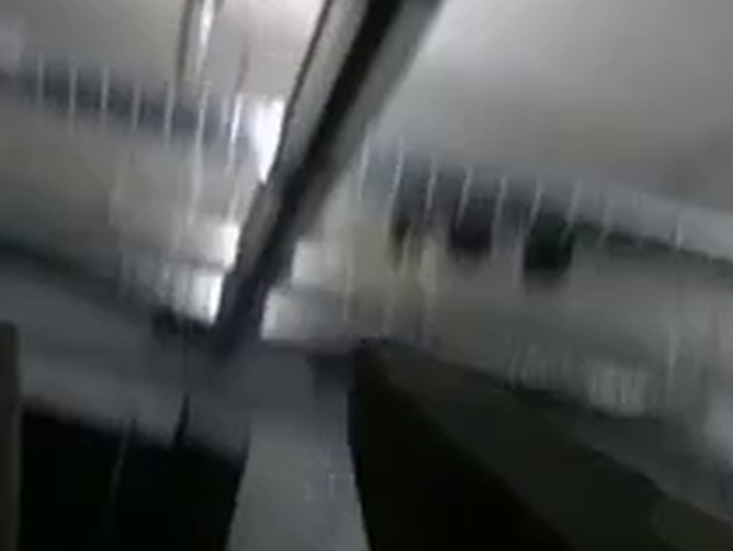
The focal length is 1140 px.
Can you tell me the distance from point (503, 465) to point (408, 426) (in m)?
0.012

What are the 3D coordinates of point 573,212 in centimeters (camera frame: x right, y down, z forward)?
(64.8, -21.7, 400.5)

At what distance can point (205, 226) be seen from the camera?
446.0cm

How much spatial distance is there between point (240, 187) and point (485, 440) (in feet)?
13.815

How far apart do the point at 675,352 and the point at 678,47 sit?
1.843 meters

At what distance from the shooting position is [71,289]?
431.8 centimetres

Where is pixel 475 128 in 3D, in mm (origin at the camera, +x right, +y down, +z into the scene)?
(319, -467, 3720)

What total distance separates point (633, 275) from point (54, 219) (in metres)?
2.154

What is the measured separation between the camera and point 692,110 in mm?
3440

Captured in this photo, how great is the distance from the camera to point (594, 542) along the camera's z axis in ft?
0.242

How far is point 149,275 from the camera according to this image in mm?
4463

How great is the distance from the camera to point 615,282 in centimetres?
442.1

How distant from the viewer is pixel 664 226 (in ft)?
13.269

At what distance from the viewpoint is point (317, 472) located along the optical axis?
4.229m

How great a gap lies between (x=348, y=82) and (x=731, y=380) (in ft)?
8.798

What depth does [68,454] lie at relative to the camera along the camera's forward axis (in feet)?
12.681

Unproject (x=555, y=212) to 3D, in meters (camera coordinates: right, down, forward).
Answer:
(0.597, -0.218, 4.029)
